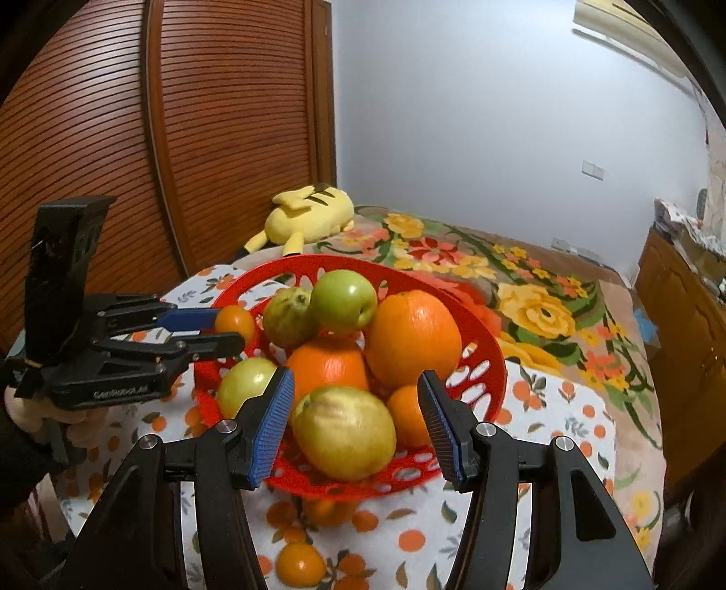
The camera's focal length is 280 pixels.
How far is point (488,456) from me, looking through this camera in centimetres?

6.5 centimetres or so.

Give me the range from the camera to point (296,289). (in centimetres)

I'd estimate 24.2 centimetres.

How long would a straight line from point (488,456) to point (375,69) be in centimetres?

~226.3 centimetres

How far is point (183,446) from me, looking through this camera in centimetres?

That's 6.7 centimetres.

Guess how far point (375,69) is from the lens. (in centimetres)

That's 151.8 centimetres.

